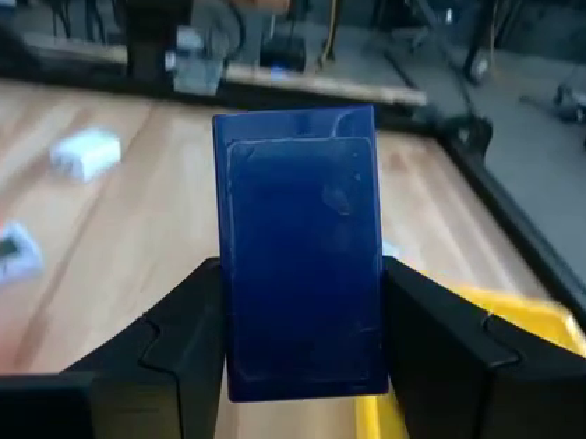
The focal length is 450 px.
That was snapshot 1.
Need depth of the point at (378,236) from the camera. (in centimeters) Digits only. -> 9.6
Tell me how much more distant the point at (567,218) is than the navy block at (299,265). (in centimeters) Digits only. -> 214.6
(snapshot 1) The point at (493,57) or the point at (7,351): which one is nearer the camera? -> point at (7,351)
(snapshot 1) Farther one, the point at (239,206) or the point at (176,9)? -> point at (176,9)
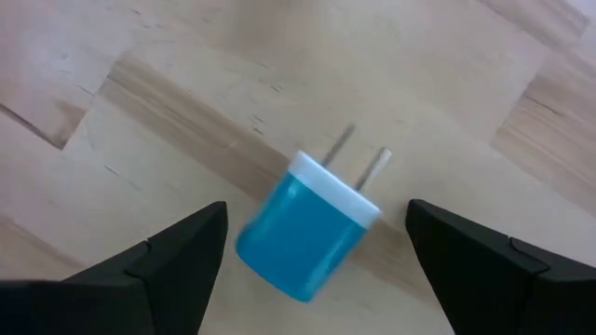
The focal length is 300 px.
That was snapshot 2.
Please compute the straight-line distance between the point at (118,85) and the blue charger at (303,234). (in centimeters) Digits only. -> 9.1
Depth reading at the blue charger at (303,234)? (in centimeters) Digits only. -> 9.1
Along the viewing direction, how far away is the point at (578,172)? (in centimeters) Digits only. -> 11.8
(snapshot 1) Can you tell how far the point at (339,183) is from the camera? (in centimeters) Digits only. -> 9.5
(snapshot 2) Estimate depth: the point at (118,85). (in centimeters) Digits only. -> 11.7
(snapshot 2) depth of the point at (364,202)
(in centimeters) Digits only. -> 9.3
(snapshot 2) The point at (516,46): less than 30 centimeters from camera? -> Yep.
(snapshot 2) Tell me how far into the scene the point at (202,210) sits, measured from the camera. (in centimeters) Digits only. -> 9.7
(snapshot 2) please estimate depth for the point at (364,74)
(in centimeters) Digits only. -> 11.6
